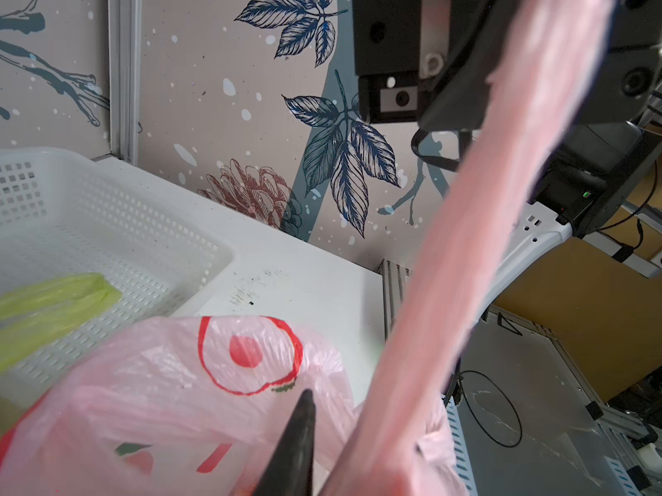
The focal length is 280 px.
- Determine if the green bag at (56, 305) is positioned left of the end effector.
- Yes.
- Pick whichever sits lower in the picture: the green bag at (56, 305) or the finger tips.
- In the picture, the finger tips appear lower than the green bag at (56, 305).
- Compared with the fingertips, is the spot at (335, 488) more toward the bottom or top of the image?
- The spot at (335, 488) is closer to the bottom edge than the fingertips.
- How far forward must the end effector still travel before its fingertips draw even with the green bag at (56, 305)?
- About 7.8 cm along the axis.
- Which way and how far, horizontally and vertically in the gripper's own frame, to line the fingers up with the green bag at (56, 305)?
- Shift 18.1 cm to the left and 2.5 cm down.
